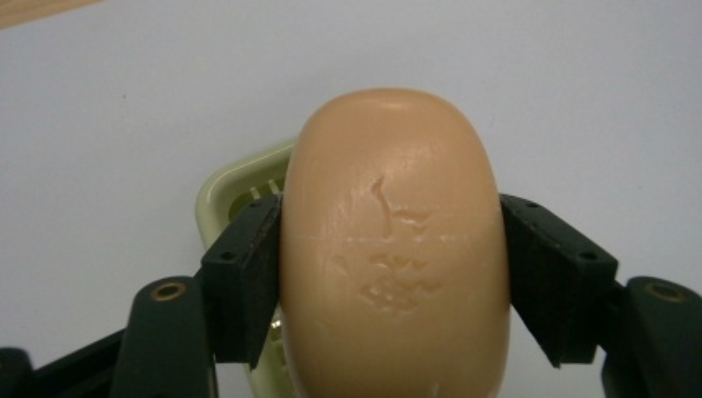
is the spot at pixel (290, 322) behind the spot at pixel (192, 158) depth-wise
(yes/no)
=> No.
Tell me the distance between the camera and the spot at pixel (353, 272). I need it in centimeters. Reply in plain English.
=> In this image, the depth of the spot at pixel (353, 272) is roughly 7 cm.
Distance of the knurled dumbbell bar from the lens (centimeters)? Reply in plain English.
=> No knurled dumbbell bar in view, so I can't say.
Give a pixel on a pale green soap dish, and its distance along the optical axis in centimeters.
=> (239, 188), 16 cm
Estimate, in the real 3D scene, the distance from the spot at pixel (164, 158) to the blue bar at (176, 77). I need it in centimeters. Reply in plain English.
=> This photo doesn't show any blue bar.
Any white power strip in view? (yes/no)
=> No.
